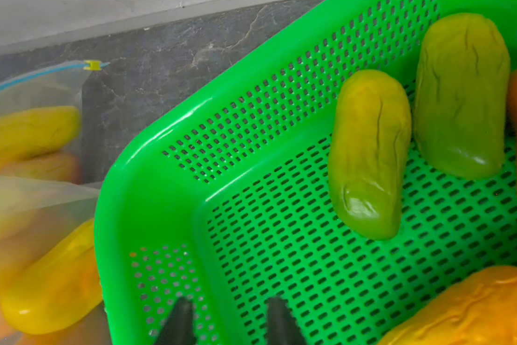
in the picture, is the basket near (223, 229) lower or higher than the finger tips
Higher.

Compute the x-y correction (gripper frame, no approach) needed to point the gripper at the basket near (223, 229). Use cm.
1.1 cm left / 11.7 cm down.

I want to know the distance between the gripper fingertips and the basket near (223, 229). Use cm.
19.8 cm.

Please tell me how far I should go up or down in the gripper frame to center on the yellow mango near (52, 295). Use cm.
12.7 cm down.

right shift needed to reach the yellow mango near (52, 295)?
Nope.

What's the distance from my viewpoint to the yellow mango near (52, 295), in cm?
24.3 cm.

